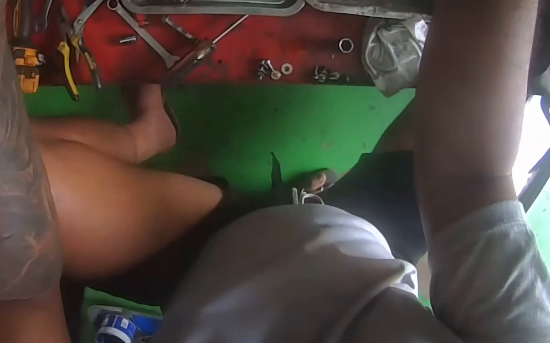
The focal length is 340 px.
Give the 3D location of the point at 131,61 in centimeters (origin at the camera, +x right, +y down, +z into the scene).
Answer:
(-23.6, -18.0, 50.6)

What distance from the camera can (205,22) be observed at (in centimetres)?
50.3

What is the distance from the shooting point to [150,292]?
35.4cm

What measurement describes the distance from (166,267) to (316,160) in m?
0.474

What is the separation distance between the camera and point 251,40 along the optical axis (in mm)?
522

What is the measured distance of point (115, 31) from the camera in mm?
485

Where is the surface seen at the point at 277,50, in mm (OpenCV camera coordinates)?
(7, -198, 536)

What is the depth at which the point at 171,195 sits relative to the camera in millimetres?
365

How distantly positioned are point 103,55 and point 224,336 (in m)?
0.488

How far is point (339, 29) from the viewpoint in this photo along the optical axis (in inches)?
20.79

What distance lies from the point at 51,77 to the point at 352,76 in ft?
1.788

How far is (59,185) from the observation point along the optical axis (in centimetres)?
24.1

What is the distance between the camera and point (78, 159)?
27.4 cm

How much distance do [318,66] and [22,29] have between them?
51.2cm

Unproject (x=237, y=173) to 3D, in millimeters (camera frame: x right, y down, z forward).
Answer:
(-86, 5, 779)

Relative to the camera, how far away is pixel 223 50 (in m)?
0.522
